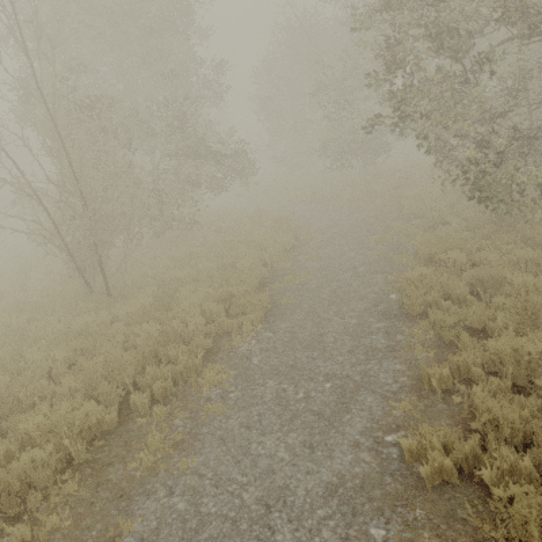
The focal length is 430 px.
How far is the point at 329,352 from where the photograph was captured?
8147 mm

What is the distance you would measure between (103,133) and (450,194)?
1322 cm

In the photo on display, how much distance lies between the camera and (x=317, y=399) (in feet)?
22.7

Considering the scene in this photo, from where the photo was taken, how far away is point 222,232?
758 inches

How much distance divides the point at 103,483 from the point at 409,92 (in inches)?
422

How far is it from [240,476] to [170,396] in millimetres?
2276

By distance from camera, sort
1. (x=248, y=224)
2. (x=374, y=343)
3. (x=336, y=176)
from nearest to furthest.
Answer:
(x=374, y=343), (x=248, y=224), (x=336, y=176)

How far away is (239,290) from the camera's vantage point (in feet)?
36.2

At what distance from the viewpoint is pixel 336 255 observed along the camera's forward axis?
45.1ft

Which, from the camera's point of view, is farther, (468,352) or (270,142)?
(270,142)

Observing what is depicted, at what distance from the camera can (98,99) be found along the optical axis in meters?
14.1

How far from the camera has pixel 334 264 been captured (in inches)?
508

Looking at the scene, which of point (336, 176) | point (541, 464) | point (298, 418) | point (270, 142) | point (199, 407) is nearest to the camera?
point (541, 464)

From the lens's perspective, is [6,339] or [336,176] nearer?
[6,339]

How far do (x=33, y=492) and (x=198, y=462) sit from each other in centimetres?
211

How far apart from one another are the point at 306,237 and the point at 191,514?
1193cm

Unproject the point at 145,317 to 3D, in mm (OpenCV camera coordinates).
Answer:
(-2889, 1029, 9817)

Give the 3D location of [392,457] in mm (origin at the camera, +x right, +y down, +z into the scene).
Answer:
(1345, 2098, 5634)

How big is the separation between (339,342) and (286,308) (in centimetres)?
217

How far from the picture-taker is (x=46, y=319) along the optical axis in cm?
1119

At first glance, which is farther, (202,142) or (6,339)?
(202,142)

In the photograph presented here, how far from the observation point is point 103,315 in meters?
10.1
